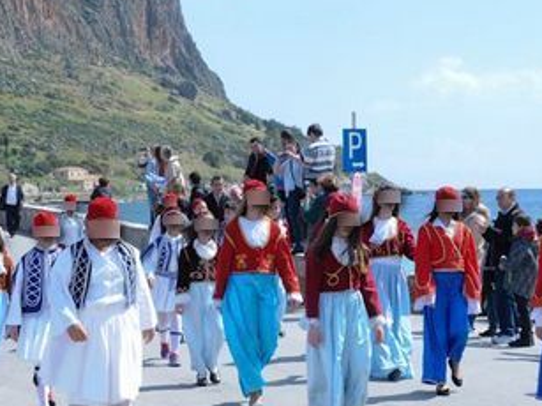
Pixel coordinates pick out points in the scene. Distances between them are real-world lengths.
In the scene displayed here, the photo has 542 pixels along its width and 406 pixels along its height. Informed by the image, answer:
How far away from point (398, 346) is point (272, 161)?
27.7 feet

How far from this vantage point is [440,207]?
1122 cm

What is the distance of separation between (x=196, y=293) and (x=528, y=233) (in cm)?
476

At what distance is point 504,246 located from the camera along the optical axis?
15.4 metres

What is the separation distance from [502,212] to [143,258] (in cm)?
504

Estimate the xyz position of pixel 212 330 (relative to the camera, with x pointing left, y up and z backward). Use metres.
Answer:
(0.61, -1.34, -11.67)

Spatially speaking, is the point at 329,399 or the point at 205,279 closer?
the point at 329,399

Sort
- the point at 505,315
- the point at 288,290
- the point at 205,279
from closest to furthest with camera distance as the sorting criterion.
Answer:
the point at 288,290
the point at 205,279
the point at 505,315

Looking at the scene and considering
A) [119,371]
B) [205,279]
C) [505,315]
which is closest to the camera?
[119,371]

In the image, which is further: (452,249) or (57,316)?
(452,249)

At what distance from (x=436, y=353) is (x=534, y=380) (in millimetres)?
1372

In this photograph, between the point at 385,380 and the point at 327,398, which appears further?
the point at 385,380

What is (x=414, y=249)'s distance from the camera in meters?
11.9

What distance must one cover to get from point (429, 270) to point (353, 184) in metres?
5.34

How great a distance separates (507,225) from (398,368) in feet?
13.9

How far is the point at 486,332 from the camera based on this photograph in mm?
15719

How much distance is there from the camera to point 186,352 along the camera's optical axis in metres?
14.3

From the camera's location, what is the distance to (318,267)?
8757 millimetres

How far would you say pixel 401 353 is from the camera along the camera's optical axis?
1203 cm

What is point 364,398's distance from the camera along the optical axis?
28.3ft

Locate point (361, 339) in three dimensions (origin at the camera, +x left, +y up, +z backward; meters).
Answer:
(-0.70, -1.06, -8.72)

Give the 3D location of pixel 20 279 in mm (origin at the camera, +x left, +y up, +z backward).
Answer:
(2259, -693, -9940)

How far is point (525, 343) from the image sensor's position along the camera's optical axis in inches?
573
